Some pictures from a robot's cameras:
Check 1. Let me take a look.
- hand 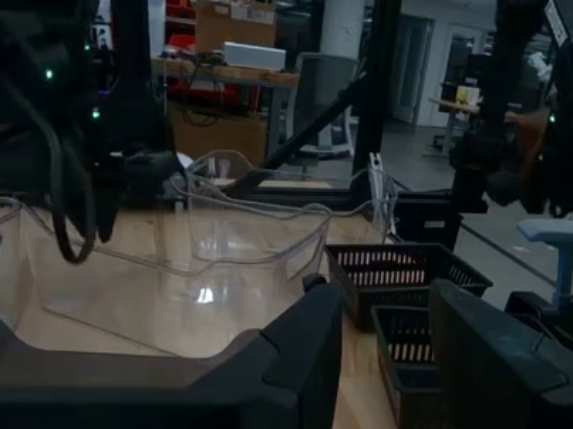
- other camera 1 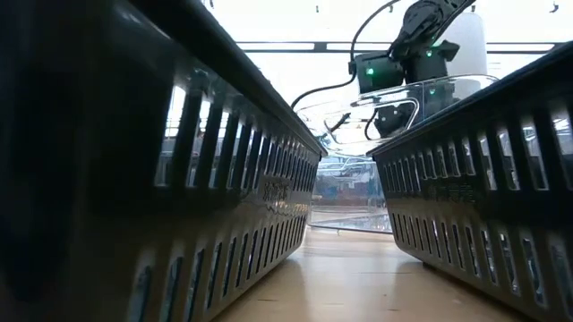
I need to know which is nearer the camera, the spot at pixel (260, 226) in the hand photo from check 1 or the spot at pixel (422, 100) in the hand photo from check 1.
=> The spot at pixel (260, 226) in the hand photo from check 1.
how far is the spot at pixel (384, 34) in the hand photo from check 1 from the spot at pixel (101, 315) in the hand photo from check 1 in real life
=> 544 mm.
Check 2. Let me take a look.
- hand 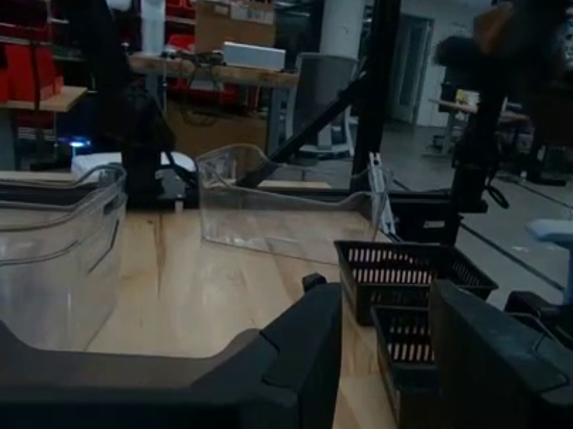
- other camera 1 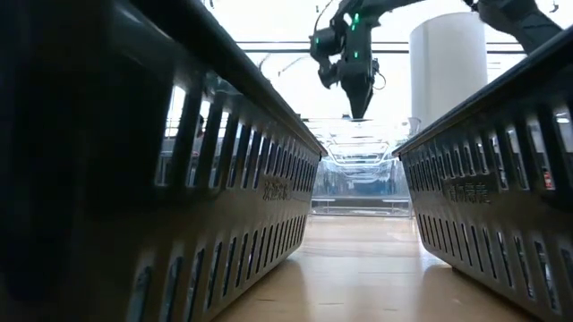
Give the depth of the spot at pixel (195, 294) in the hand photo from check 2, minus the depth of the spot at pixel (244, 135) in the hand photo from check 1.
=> -1919 mm.
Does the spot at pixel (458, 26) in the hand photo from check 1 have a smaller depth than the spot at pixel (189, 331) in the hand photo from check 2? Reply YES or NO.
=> NO.
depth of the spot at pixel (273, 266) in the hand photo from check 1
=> 568 mm.
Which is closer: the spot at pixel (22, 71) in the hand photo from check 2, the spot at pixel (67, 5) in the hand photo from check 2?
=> The spot at pixel (67, 5) in the hand photo from check 2.
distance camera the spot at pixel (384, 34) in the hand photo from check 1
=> 692 mm.
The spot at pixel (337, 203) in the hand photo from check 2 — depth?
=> 757 mm.
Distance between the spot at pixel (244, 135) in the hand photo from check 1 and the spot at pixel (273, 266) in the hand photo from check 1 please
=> 1919 mm.
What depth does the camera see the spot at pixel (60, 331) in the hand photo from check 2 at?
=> 355 mm.
